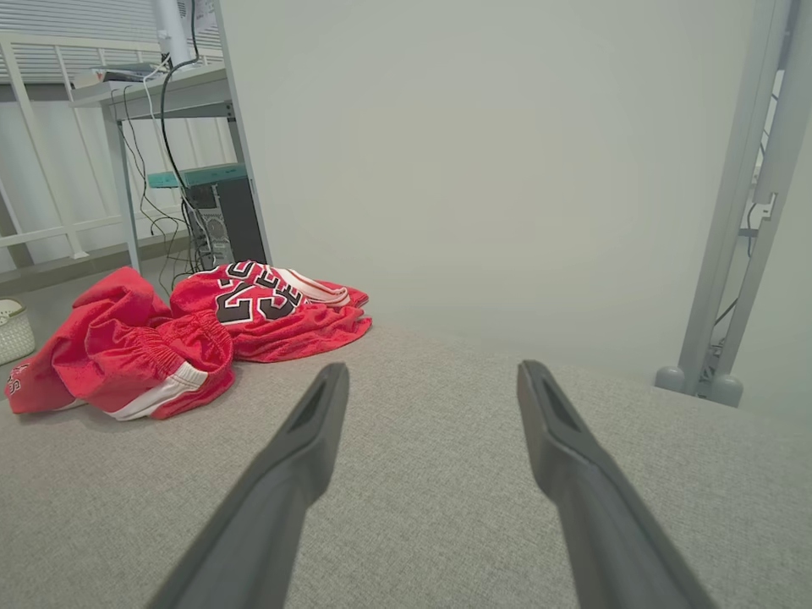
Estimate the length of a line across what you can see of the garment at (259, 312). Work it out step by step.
Physical size ≈ 20.9 cm
Edge pixels: (172, 293), (361, 336)
Apparent size = √((361 - 172)² + (336 - 293)²) = 194 px
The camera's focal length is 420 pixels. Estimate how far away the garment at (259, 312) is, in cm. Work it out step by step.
Depth = focal length · physical size / apparent size = 420 · 20.9 / 194 = 45.2 cm
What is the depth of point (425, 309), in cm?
85.4
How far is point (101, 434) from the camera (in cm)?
33.7
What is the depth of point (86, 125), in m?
1.73
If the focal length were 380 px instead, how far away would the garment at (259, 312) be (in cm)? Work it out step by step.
Depth = focal length · physical size / apparent size = 380 · 20.9 / 194 = 40.9 cm
